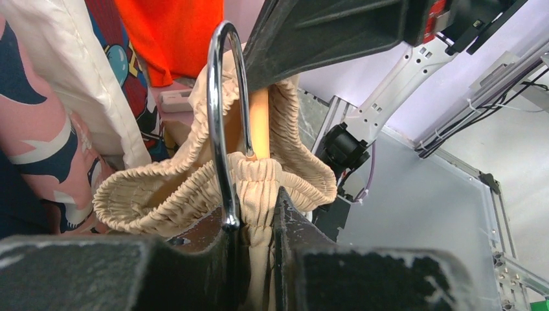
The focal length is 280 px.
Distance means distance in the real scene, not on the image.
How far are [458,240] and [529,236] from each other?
0.775 meters

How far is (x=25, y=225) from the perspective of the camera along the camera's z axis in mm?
220

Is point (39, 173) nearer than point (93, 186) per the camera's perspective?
Yes

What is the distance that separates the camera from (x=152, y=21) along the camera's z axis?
0.588 meters

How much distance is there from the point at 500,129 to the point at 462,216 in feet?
1.174

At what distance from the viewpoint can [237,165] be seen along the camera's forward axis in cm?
12.0

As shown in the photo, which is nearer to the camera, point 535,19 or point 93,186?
point 93,186

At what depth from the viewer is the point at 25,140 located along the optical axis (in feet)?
0.602

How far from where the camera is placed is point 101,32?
0.241 meters

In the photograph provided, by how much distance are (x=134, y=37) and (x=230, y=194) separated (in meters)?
0.608

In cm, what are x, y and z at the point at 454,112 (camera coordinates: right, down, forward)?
(46.6, -11.5, 71.1)

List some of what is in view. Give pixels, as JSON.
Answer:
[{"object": "hanger", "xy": [259, 124]}]

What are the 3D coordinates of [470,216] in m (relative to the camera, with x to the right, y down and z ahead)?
(0.515, 0.155, 0.721)

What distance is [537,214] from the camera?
40.85 inches

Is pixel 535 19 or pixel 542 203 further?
pixel 542 203

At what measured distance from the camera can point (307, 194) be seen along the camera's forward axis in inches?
6.62

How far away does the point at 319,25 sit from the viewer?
128 millimetres

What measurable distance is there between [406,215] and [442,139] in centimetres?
25.3
